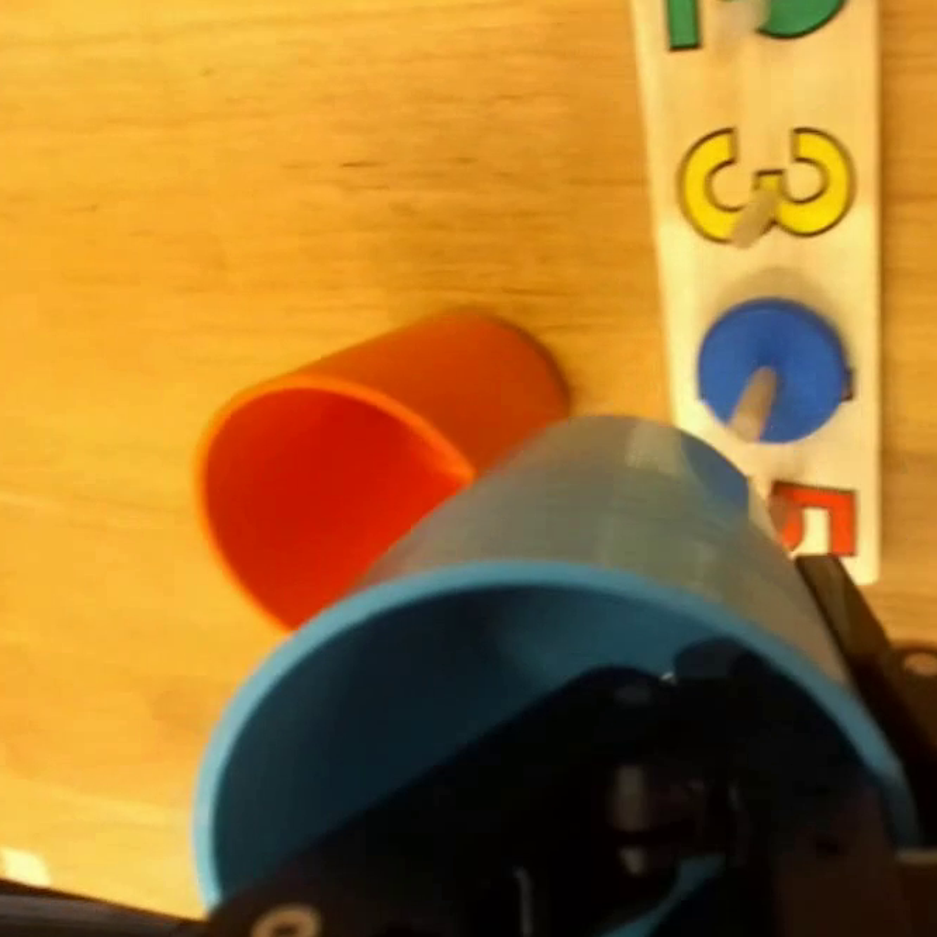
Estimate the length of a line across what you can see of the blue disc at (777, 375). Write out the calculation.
Actual size ≈ 3.8 cm
Edge pixels: (718, 316), (825, 423)
Size in the image = sqrt((825 - 718)^2 + (423 - 316)^2) = 151 px
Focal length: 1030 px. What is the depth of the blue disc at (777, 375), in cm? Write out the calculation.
Depth = focal length * actual size / size in the image = 1030 * 3.8 / 151 = 25.9 cm
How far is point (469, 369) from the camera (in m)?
0.26
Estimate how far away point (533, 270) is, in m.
0.28
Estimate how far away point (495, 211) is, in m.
0.28
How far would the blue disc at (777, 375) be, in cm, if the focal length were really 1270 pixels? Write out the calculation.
Depth = focal length * actual size / size in the image = 1270 * 3.8 / 151 = 32.0 cm
